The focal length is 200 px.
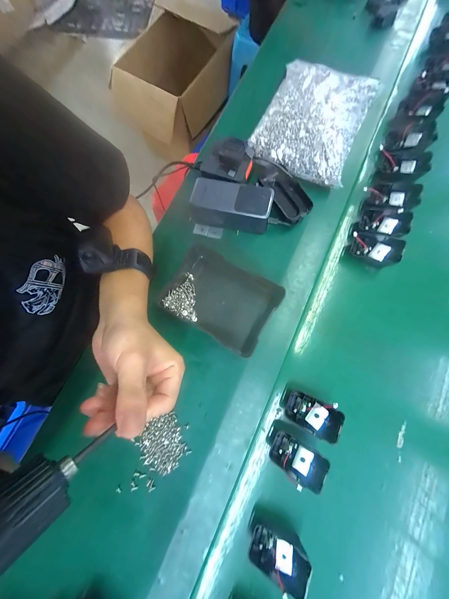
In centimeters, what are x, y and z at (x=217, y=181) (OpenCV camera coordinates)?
(-1.2, -19.1, 32.2)

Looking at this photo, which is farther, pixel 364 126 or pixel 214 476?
pixel 364 126

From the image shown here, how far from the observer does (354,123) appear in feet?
1.113

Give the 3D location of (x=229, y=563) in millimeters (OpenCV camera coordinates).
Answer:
(6, 350, 264)

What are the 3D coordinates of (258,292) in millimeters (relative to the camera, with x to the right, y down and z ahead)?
(56, -12, 327)

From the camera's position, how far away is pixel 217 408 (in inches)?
11.71

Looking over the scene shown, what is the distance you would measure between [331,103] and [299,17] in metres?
0.720

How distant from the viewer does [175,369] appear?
0.197 m

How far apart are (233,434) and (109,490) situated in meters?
0.194

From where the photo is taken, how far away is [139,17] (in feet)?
4.817

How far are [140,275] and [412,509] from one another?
476 millimetres

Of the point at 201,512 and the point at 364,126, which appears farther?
the point at 364,126

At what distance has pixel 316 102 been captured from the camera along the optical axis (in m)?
0.334

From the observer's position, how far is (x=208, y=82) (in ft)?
3.540

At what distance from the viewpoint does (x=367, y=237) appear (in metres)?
0.330

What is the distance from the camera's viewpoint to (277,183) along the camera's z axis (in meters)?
0.366

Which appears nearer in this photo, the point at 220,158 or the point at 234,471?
the point at 234,471

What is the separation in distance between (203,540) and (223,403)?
0.564ft

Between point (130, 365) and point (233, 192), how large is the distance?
0.290 meters

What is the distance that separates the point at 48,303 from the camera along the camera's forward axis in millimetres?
240

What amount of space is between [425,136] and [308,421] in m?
0.526
